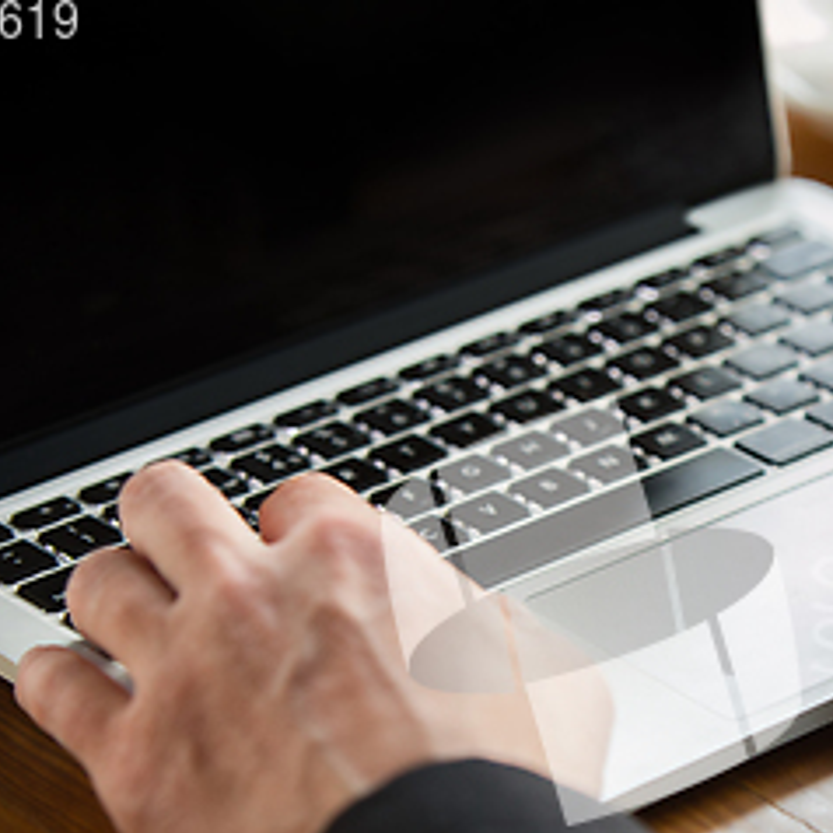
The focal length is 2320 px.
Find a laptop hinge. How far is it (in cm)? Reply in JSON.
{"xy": [309, 355], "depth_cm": 61.3}
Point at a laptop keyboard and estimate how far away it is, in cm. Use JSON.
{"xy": [572, 418], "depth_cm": 59.0}
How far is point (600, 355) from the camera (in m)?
0.616
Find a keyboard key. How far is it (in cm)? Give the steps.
Location: (600, 516)
Endpoints: (463, 572), (754, 463)
Size in pixels = √((754 − 463)² + (572 − 463)²) = 311 px
Real size ≈ 7.4 cm
Depth = focal length × real size ÷ size in pixels = 2320 × 7.4 ÷ 311 = 55.2 cm
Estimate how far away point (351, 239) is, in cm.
62.5
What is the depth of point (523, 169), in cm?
65.0
